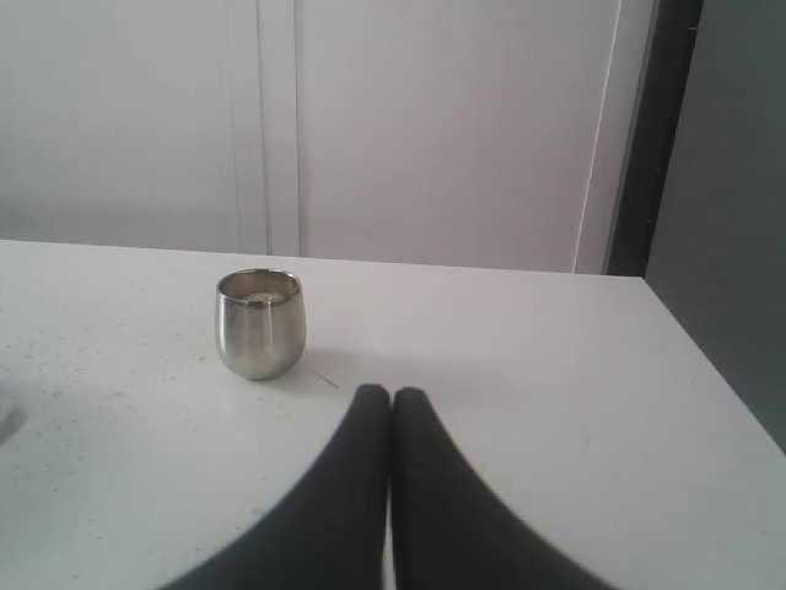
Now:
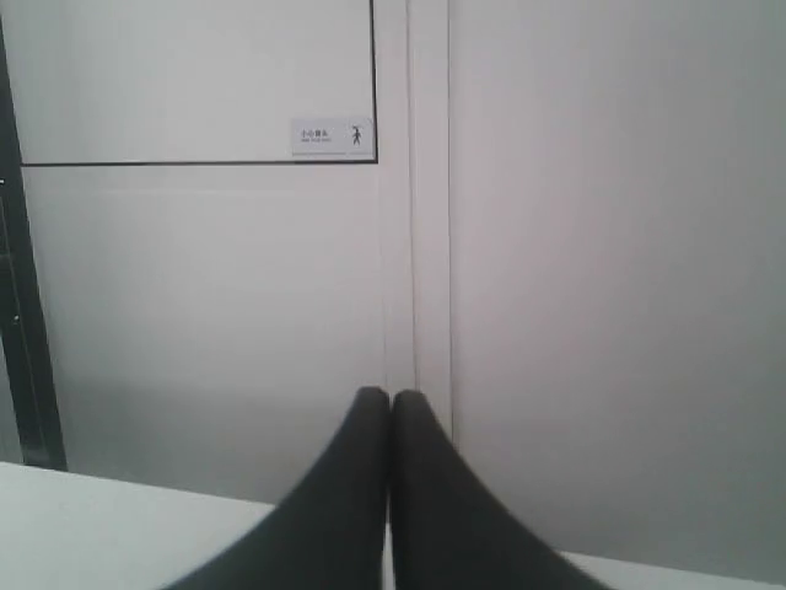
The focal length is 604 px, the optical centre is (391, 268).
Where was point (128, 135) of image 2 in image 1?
out of view
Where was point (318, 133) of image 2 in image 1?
out of view
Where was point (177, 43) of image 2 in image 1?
out of view
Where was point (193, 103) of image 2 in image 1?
out of view
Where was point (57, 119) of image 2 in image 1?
out of view
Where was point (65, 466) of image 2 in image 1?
out of view
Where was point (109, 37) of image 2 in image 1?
out of view
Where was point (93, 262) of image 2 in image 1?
out of view
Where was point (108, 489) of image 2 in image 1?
out of view
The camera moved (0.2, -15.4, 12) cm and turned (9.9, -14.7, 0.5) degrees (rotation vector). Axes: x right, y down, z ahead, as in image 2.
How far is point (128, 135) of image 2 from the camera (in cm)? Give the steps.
In image 1: out of view, so can't triangulate
Estimated depth ≈ 118.1 cm
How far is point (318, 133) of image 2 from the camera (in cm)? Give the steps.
In image 1: out of view, so can't triangulate
Estimated depth ≈ 104.2 cm
